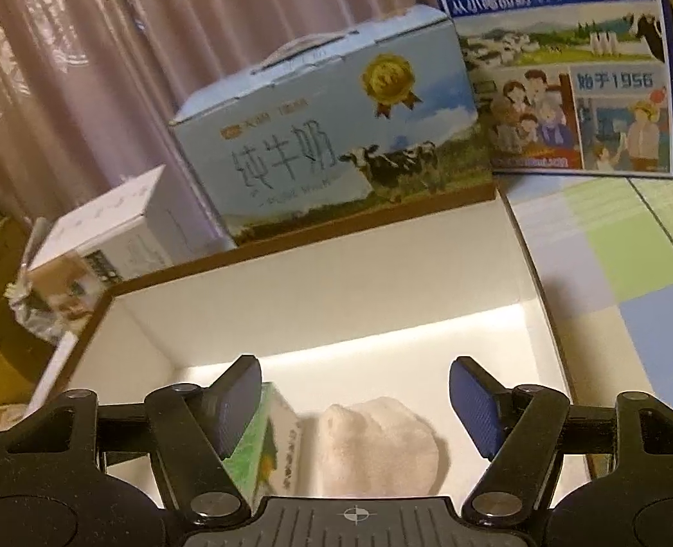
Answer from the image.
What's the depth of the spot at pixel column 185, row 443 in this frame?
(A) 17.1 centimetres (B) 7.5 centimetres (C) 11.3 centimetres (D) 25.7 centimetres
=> B
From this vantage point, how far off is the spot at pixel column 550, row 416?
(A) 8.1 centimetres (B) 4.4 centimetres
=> A
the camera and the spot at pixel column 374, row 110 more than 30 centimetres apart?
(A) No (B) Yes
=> B
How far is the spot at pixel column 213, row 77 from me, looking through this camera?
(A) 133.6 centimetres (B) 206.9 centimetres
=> A
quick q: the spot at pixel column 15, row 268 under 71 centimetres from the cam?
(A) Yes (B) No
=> B
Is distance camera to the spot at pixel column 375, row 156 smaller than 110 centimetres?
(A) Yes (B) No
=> A
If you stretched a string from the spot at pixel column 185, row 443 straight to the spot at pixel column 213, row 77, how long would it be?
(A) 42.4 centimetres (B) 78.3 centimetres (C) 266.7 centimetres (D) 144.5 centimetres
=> D
